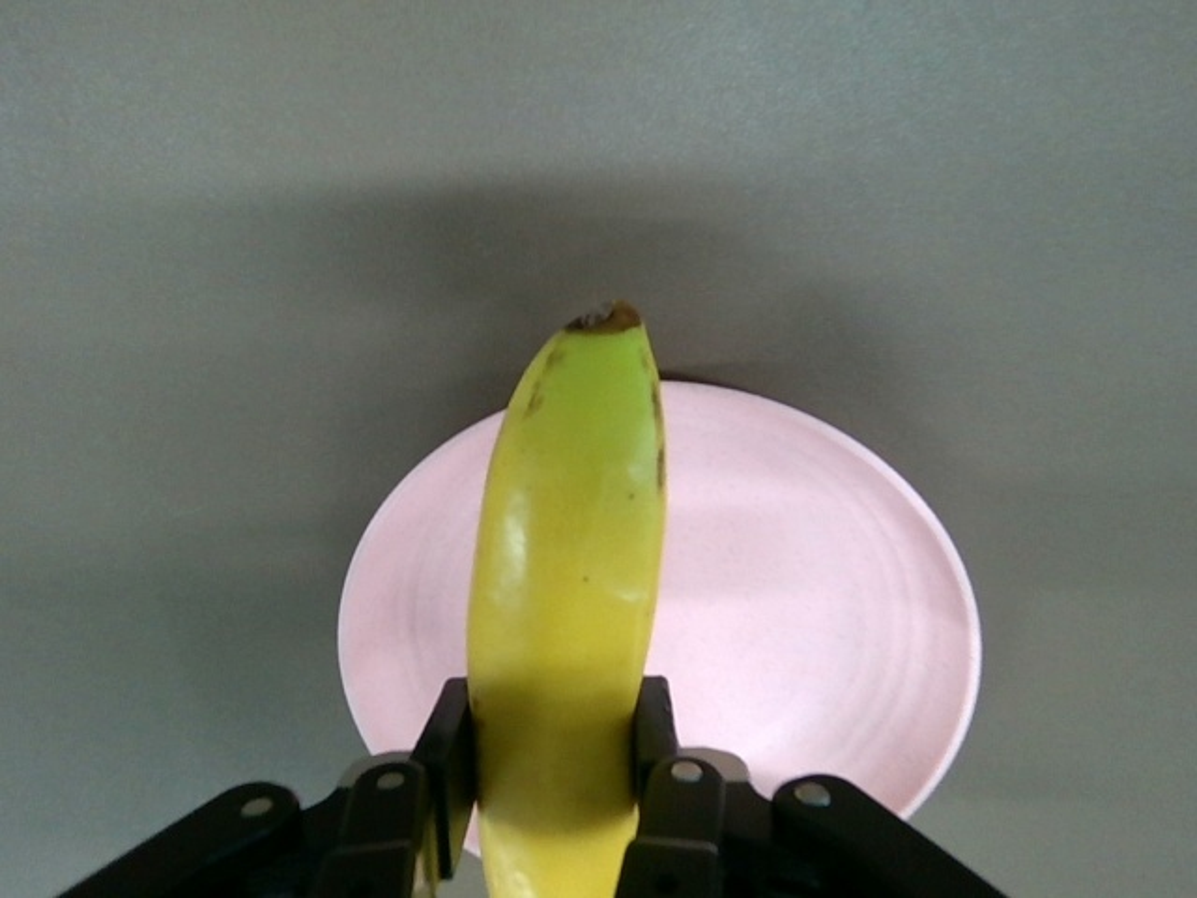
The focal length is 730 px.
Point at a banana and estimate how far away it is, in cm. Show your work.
Pixel: (571, 532)
Edge pixels: (472, 592), (652, 609)
Size in pixels = √((652 - 472)² + (609 - 592)²) = 181 px
Physical size ≈ 3.3 cm
Distance from the camera = focal length · physical size / size in pixels = 730 · 3.3 / 181 = 13.3 cm
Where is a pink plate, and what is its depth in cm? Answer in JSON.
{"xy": [816, 637], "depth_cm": 23.9}
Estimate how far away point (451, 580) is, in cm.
23.9
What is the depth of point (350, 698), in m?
0.238
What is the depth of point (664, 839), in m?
0.094
